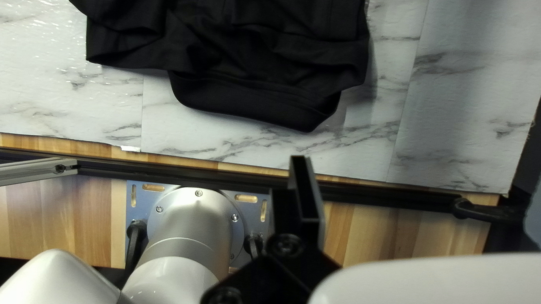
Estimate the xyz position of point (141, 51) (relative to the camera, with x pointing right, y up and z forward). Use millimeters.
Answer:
(-142, 111, 451)

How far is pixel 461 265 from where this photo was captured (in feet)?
0.261

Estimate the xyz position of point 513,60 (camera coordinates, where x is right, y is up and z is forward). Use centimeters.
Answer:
(27.5, 10.4, 48.6)

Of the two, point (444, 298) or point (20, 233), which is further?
point (20, 233)

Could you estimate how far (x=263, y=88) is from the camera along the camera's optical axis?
0.457 meters

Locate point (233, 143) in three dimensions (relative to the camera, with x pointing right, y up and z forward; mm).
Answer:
(-46, 11, 503)

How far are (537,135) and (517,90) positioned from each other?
0.075 m

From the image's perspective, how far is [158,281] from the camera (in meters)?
0.341

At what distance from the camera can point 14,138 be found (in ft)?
1.625

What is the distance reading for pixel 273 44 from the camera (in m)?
0.454

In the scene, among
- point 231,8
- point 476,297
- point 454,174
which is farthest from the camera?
point 454,174

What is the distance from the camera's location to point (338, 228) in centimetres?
54.6

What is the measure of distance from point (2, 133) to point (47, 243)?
158 mm

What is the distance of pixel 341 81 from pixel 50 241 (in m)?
0.431

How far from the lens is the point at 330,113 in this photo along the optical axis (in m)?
0.460

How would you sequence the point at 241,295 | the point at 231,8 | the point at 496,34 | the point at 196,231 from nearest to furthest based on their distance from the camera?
the point at 241,295 < the point at 196,231 < the point at 231,8 < the point at 496,34

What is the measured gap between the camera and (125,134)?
49.6cm

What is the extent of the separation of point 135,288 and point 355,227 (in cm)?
31.3

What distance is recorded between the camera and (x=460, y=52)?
0.482 meters

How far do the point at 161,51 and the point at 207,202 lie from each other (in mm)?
179

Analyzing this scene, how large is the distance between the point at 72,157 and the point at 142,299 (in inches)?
10.75

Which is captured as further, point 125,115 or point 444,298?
point 125,115

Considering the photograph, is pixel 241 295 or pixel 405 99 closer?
pixel 241 295
